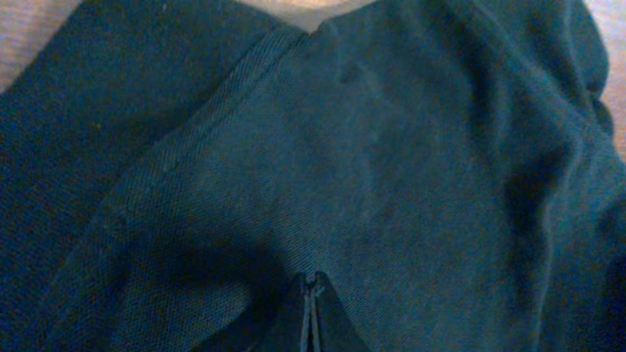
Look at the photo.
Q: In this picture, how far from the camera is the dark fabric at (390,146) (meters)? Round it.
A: 0.16 m
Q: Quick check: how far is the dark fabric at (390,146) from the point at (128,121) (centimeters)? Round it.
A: 11 cm
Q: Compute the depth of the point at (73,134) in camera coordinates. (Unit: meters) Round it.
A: 0.10 m
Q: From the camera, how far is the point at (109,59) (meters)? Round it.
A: 0.11 m
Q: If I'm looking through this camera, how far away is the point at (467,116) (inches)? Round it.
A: 7 in
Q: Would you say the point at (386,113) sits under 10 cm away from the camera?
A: No
